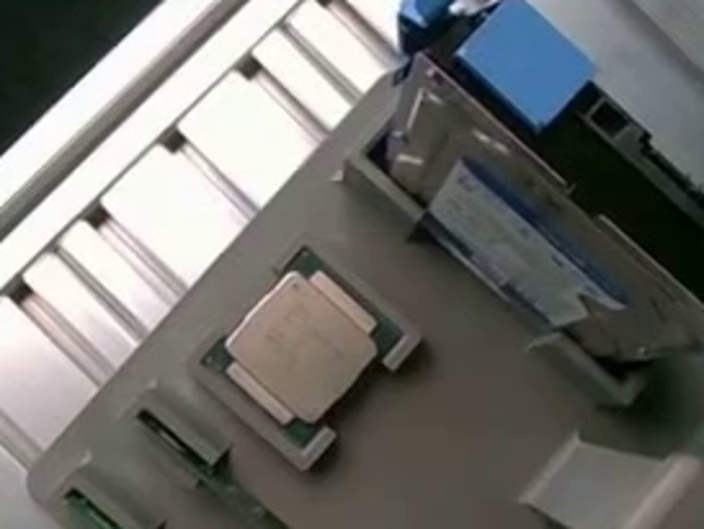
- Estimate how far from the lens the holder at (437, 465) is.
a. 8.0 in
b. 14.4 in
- b
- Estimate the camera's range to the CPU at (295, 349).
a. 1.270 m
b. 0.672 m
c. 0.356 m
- c
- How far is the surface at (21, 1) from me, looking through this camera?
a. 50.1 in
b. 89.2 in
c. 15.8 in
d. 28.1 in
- a
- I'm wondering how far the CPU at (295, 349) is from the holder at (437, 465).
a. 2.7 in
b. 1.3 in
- a
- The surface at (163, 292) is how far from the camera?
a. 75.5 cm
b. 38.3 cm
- b
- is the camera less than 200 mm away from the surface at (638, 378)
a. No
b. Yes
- a
